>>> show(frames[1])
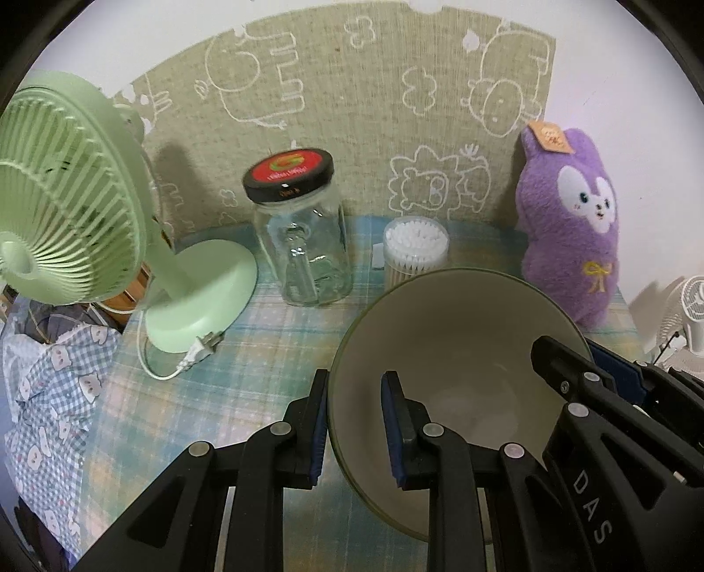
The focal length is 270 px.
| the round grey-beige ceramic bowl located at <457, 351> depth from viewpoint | 148 millimetres |
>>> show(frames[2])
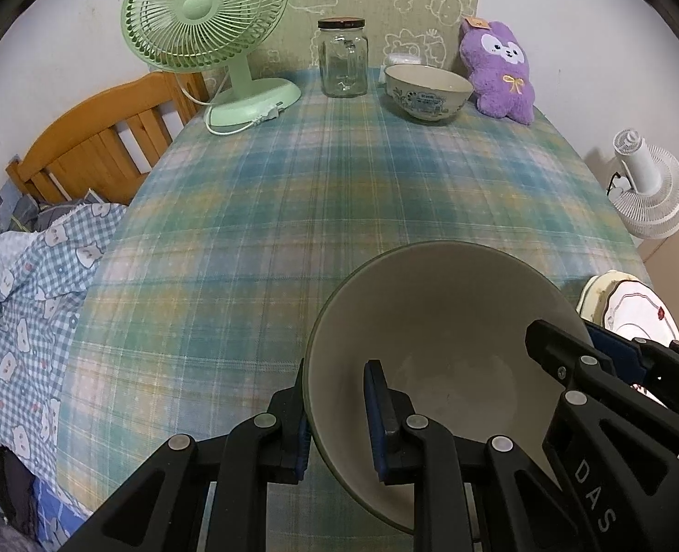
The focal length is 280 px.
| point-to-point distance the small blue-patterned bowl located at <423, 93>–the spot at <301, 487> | 404 millimetres |
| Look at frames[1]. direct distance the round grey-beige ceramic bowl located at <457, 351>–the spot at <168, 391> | 275 millimetres |
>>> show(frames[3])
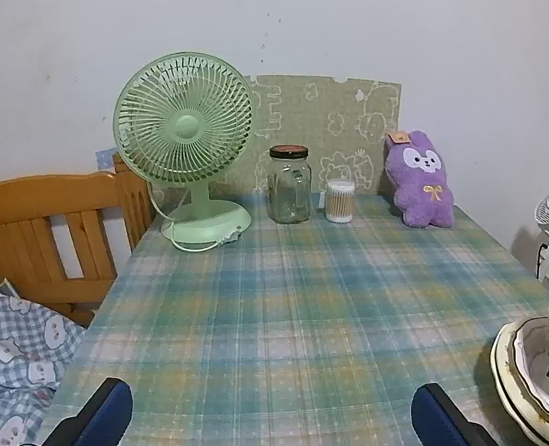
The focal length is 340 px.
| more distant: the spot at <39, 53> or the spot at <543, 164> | The spot at <543, 164> |
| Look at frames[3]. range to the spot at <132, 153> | 481 millimetres |
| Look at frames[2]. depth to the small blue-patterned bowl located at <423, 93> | 283 millimetres |
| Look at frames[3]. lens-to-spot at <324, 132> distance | 726 millimetres |
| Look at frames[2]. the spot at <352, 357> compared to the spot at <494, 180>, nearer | The spot at <352, 357> |
